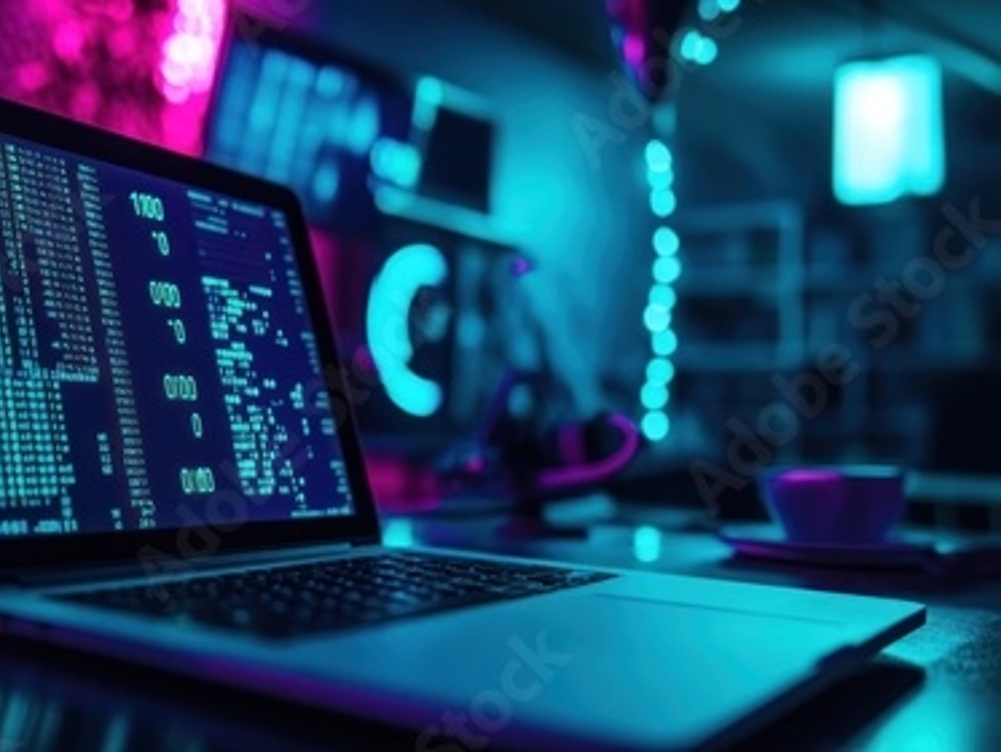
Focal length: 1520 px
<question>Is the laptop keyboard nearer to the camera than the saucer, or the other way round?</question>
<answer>The laptop keyboard.</answer>
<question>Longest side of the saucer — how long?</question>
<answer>13.5 centimetres.</answer>
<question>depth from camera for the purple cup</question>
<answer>95.4 centimetres.</answer>
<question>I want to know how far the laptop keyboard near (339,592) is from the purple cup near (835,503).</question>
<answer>41.1 centimetres.</answer>
